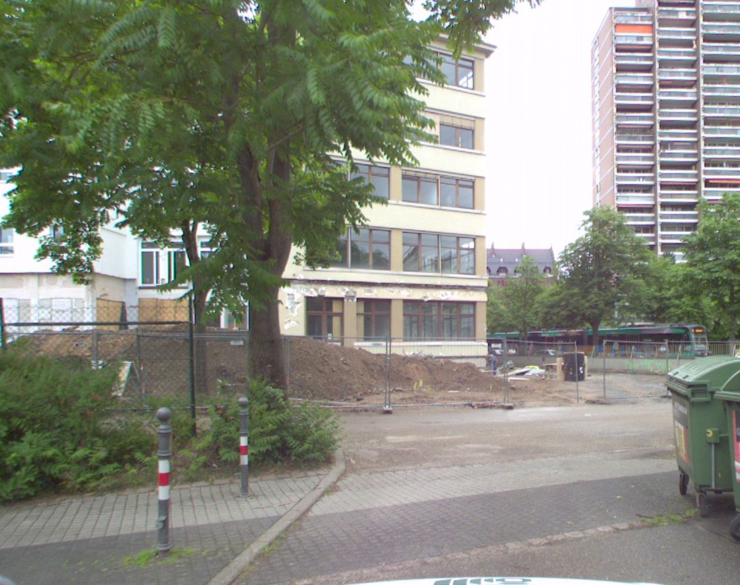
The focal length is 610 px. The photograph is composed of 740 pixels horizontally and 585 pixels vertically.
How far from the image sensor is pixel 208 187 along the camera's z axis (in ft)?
23.2

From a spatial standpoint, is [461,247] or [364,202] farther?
[461,247]

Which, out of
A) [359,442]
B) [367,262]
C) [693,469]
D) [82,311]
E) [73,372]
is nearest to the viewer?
[693,469]

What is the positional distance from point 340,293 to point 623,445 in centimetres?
2721

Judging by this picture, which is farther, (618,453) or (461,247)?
(461,247)

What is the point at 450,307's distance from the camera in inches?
1654

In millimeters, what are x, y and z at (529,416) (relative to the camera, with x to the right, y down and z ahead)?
(4005, 3006, 14370)

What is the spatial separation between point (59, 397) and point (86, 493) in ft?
4.11

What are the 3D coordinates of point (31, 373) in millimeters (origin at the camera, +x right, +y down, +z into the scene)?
(-3818, 966, 7822)

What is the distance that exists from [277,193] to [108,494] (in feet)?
12.6

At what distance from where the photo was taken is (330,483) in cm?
706

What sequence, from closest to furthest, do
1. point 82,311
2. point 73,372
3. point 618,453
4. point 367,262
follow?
point 73,372
point 618,453
point 82,311
point 367,262

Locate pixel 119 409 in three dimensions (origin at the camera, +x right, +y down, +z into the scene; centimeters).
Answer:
(-281, 137, 759)

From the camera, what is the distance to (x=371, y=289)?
3665 centimetres

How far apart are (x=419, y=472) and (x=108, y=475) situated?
142 inches

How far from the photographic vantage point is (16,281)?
3944 cm

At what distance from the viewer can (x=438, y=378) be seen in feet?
84.5

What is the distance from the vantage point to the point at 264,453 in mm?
7986

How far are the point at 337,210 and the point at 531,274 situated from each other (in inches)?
2056

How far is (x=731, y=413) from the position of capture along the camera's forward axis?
4.49m

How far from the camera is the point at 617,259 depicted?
45952mm

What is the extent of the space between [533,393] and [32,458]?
17.4 m

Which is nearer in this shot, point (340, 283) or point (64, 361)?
point (64, 361)
